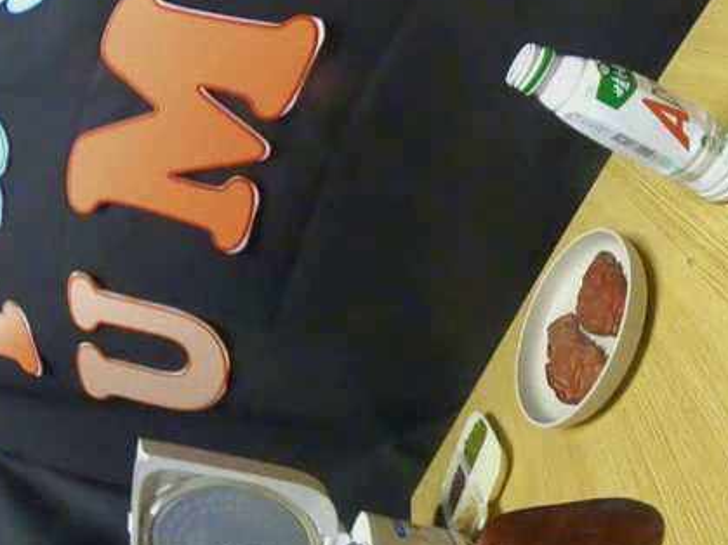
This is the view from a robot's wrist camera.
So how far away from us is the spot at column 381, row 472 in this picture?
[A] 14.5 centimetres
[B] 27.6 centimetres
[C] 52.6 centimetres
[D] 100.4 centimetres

[D] 100.4 centimetres

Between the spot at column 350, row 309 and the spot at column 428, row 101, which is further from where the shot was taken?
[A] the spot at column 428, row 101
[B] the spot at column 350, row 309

[B] the spot at column 350, row 309

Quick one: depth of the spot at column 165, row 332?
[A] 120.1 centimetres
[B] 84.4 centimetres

[B] 84.4 centimetres

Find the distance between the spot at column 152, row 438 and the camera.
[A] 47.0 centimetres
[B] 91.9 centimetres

[B] 91.9 centimetres

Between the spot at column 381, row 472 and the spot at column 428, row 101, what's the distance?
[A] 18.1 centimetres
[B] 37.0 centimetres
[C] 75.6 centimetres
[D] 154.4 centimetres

[C] 75.6 centimetres

